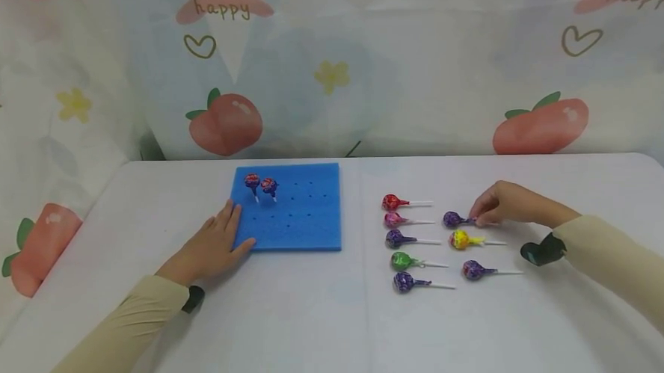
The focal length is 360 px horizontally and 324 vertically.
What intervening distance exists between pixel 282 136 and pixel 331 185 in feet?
0.66

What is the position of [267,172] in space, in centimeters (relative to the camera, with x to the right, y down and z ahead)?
(-12.1, -2.9, 66.3)

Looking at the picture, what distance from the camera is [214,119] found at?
0.71m

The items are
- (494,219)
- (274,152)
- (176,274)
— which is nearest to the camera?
(176,274)

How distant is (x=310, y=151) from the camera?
0.78 meters

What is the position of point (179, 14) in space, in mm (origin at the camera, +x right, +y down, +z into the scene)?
(-250, -313, 550)

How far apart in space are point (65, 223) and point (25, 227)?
0.09 meters

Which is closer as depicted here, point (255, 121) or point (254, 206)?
point (254, 206)

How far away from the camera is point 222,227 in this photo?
55.4cm

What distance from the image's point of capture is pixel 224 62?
630mm

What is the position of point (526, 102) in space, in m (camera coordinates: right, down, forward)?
(0.325, -0.158, 0.614)

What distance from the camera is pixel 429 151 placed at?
735mm

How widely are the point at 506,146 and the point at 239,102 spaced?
0.52 meters

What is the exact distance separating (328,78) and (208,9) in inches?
9.12

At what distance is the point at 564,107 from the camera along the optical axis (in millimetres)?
628

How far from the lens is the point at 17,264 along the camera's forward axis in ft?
1.60

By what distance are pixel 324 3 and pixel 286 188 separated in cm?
33.4

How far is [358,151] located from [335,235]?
256 millimetres

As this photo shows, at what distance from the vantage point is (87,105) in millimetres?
619

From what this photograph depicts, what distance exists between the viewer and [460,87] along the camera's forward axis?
23.81 inches

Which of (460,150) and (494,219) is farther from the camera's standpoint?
(460,150)

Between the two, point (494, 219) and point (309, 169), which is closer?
point (494, 219)

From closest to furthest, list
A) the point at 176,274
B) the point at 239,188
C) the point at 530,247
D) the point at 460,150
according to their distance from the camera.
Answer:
the point at 176,274, the point at 530,247, the point at 239,188, the point at 460,150
